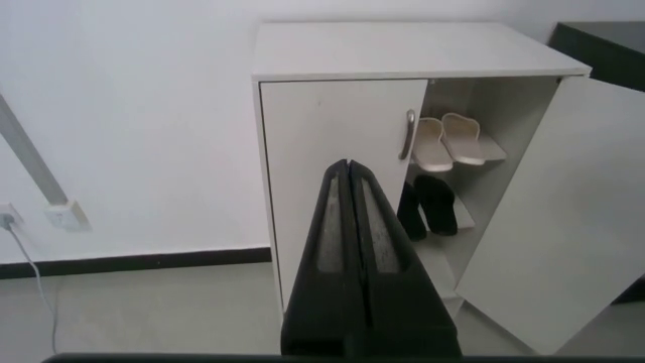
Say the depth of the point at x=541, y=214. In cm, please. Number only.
68.5
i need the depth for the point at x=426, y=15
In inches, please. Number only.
29.1
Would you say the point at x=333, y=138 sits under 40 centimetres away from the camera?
nope
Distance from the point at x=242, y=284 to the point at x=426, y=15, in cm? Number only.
95.6
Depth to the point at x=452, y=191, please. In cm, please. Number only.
89.3
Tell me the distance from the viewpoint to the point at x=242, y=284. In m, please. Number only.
1.113
